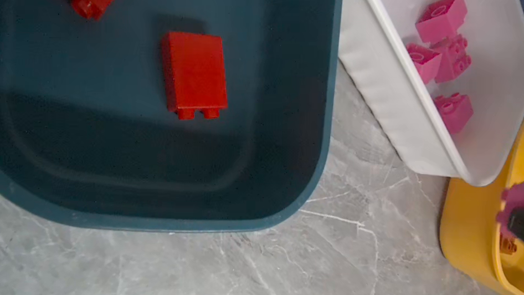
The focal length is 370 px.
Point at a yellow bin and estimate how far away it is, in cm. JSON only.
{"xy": [460, 239], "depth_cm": 36.1}
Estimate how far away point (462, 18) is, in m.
0.334
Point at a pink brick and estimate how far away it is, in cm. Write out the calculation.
Position in the image: (441, 19)
Endpoints: (417, 29), (466, 9)
Size in pixels = sqrt((466 - 417)**2 + (29 - 9)**2) = 53 px
Physical size ~ 4.5 cm
Depth = focal length * physical size / size in pixels = 370 * 4.5 / 53 = 31.4 cm
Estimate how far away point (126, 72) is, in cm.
20.0
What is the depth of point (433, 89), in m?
0.367
